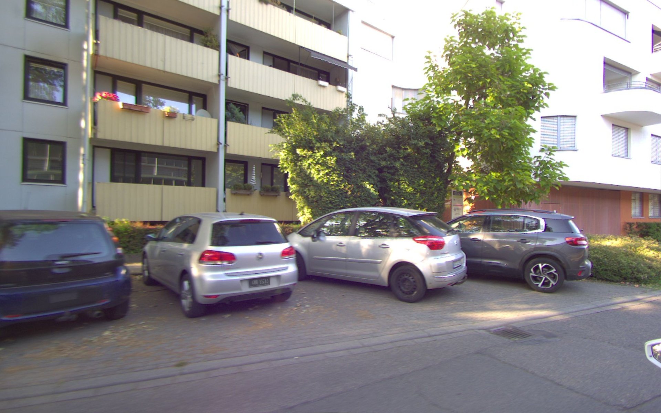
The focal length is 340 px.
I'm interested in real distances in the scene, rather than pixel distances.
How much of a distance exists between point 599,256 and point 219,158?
13.1 meters

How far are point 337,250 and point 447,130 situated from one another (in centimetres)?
823

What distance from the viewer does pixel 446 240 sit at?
245 inches

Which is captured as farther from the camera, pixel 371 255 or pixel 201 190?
pixel 201 190

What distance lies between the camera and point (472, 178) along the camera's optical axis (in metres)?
12.6

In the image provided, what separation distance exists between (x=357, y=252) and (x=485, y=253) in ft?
10.6

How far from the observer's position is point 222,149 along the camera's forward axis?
16.0 metres

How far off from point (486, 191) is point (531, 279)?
5653mm

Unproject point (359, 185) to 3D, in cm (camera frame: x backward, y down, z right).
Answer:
(-1191, -79, 92)

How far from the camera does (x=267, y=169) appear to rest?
17.5 metres

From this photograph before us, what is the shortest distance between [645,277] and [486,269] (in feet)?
12.4

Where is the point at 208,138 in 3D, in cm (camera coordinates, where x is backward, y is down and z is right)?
(-1385, -276, -510)

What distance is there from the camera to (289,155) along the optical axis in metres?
11.7

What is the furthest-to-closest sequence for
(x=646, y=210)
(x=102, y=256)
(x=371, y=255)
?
(x=646, y=210) → (x=371, y=255) → (x=102, y=256)

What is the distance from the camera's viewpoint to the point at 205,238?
4.78m

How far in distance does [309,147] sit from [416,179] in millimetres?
4366

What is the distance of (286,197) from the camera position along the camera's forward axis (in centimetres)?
1610

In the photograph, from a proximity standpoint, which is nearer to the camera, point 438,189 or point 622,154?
point 438,189

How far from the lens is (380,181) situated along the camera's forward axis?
12820 mm

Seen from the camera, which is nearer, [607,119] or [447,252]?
[447,252]

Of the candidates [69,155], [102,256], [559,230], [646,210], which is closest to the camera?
[102,256]

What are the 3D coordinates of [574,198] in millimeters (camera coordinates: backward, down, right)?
(-18484, -539, 13190)

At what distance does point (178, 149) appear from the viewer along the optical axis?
48.8 ft
